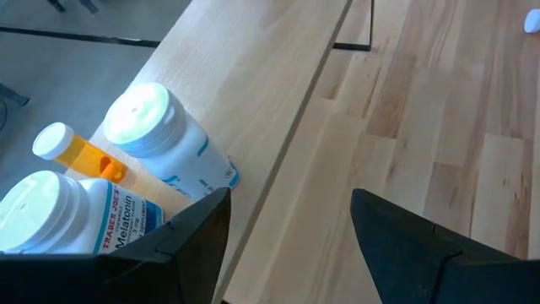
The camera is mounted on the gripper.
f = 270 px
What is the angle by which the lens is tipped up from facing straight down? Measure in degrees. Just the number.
34
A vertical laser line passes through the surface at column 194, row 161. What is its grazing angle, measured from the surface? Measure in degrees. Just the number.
6
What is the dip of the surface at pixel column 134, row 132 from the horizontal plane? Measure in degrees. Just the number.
4
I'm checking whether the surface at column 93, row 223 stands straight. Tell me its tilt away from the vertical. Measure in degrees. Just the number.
12
